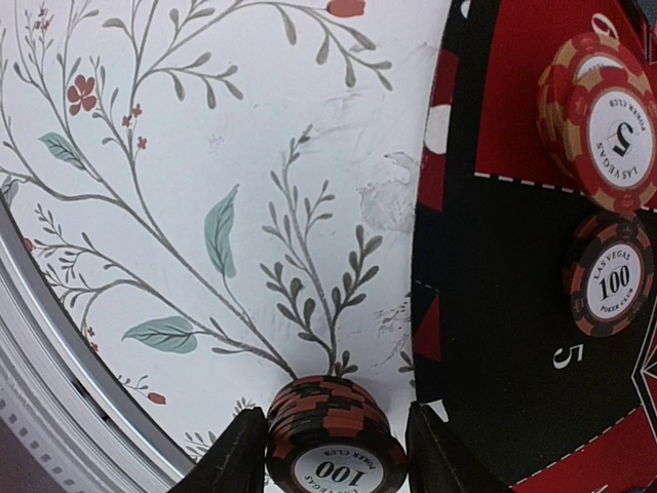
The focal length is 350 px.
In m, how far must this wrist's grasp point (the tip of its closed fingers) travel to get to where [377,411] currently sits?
0.014

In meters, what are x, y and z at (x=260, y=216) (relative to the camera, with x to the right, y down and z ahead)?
(-0.021, -0.008, 0.101)

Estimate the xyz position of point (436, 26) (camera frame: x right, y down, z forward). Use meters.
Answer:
(0.031, -0.063, 0.085)

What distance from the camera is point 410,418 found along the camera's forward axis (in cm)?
9.0

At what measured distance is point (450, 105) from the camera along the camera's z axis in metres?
0.089

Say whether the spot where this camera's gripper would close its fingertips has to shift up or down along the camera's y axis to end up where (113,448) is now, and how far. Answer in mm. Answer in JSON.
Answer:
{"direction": "down", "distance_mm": 50}

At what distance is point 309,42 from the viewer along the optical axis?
0.293 feet

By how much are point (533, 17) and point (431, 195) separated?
0.220 ft

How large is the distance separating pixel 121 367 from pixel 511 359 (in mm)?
147

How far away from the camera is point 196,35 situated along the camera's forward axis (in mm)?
90

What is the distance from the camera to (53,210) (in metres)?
0.107

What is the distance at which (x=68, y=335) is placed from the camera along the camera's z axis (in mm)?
119

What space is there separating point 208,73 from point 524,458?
7.33 inches

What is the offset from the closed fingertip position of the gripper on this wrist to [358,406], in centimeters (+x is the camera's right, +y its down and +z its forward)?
(0.7, -0.5, 0.1)

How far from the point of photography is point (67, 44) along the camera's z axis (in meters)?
0.092

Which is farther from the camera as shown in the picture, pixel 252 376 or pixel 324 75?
pixel 252 376

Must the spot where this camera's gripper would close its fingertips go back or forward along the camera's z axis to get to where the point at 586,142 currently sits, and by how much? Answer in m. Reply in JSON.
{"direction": "back", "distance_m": 0.025}

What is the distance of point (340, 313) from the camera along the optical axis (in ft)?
0.348

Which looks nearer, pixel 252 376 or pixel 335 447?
pixel 335 447

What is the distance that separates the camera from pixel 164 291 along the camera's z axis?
10.9 centimetres

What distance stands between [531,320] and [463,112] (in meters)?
0.069

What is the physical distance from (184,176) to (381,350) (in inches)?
3.26

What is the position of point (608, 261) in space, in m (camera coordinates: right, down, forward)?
(0.088, 0.005, 0.087)

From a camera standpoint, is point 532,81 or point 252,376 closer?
point 532,81

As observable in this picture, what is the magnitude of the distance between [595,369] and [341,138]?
126 mm
